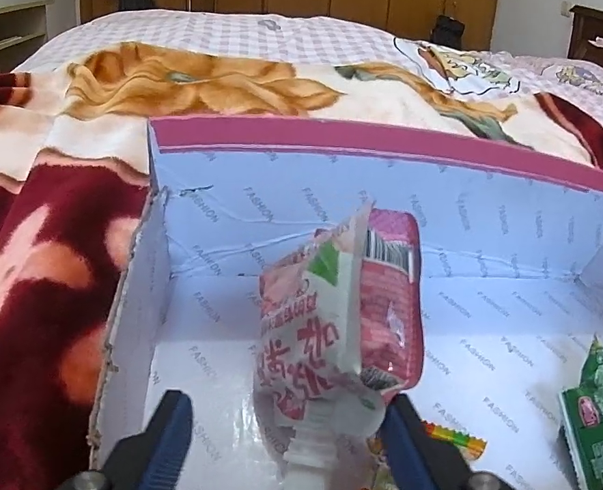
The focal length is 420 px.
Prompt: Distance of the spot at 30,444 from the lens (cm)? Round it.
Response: Approximately 12 cm

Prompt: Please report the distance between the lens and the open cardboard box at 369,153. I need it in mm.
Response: Approximately 183 mm

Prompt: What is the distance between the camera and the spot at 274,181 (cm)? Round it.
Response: Approximately 19 cm

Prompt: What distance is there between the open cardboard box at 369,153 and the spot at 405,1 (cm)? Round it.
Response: Approximately 283 cm

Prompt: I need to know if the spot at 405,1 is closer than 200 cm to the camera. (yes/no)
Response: No

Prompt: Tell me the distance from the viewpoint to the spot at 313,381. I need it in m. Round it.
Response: Approximately 0.11 m

